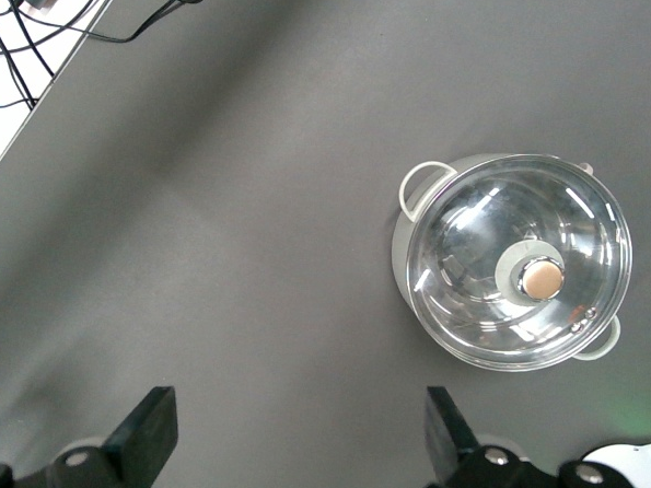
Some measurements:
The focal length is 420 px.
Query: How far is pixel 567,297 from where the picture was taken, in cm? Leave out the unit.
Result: 49.7
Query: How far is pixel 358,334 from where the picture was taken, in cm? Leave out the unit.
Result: 61.4
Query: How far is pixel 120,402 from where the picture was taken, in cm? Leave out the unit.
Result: 64.0
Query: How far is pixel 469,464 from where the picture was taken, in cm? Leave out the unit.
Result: 10.3
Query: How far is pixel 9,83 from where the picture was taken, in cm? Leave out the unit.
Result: 57.6
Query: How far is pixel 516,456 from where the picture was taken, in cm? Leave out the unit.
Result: 10.5
